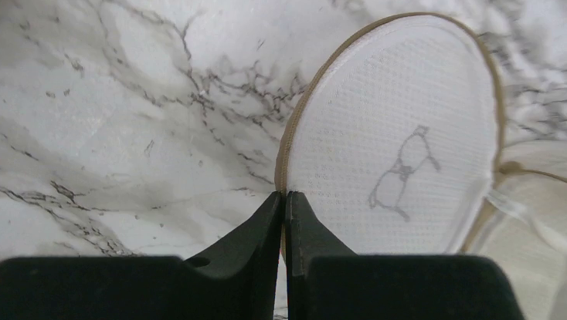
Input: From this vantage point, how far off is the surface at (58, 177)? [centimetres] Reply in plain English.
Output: The surface at (58, 177) appears at a camera distance of 18.9 cm.
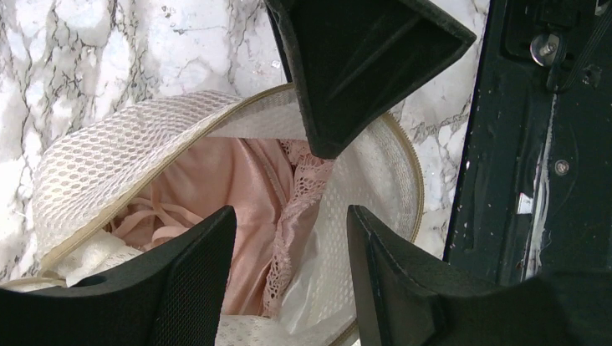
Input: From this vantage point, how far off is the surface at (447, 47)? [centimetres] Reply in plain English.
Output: The surface at (447, 47) appears at a camera distance of 12.0 cm.
